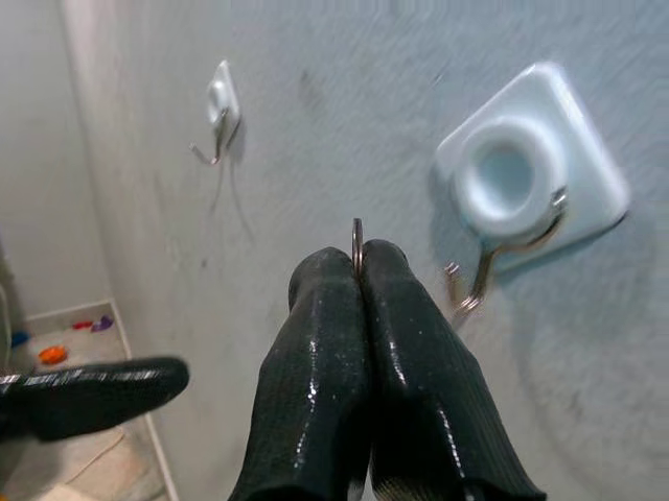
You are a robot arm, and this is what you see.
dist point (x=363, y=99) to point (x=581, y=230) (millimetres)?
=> 105
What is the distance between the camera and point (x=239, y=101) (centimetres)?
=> 29.4
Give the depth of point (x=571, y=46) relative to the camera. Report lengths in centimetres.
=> 10.6
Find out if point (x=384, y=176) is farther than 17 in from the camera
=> no
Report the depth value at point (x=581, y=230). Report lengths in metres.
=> 0.107
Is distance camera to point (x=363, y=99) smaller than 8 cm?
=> no
